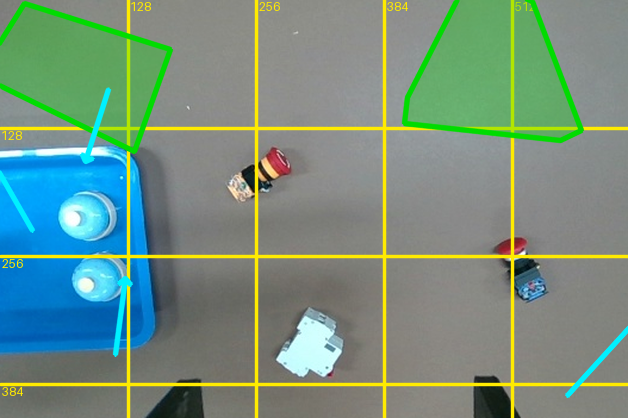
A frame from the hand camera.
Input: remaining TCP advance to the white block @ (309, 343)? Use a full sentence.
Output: Along the tool axis, the white block @ (309, 343) sits beyond the tool tip by 414 millimeters.
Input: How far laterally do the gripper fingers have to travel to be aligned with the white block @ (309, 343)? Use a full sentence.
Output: The side offset from the fingertips to the white block @ (309, 343) works out to 61 millimeters left.
